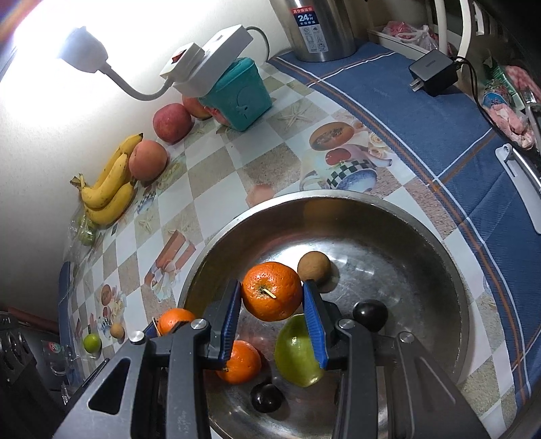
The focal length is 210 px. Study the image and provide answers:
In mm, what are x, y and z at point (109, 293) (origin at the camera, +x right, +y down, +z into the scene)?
(-290, 111, 282)

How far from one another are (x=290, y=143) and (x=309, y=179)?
6.0 cm

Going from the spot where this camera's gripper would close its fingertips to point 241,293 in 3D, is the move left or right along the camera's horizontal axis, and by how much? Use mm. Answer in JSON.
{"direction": "left", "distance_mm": 18}

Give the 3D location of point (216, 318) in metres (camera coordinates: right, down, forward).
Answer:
(-0.024, 0.039, 0.085)

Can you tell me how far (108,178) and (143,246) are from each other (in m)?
0.166

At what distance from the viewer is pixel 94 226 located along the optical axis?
371mm

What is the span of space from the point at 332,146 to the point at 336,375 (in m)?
0.217

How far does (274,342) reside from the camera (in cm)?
16.0

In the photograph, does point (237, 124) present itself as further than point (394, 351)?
Yes

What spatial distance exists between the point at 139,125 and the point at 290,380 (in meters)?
0.493

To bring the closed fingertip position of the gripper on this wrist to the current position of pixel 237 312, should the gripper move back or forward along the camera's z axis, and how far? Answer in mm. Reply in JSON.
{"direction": "back", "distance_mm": 27}

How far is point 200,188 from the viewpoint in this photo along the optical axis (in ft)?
0.830

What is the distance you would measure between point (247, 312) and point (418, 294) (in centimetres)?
14.7

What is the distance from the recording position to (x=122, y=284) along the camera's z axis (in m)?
0.270

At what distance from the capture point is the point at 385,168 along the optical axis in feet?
0.555

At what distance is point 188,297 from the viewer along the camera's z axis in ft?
0.561

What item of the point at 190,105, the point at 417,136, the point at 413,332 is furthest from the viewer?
the point at 190,105

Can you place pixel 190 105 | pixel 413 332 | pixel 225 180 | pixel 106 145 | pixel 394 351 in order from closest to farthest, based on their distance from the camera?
pixel 394 351
pixel 413 332
pixel 225 180
pixel 190 105
pixel 106 145

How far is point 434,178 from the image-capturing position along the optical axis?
14.6 centimetres

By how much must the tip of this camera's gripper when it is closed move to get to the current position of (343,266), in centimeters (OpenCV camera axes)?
(5.9, -0.8, 3.0)

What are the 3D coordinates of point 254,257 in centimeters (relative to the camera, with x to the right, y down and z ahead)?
(-1.3, 2.2, 18.6)

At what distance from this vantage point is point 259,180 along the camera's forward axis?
219 mm

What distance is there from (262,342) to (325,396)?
0.244 ft

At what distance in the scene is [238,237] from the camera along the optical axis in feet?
0.583

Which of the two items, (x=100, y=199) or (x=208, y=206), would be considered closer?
(x=208, y=206)

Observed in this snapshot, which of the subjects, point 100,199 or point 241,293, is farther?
point 100,199

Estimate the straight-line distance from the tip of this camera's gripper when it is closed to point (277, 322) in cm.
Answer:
5.4
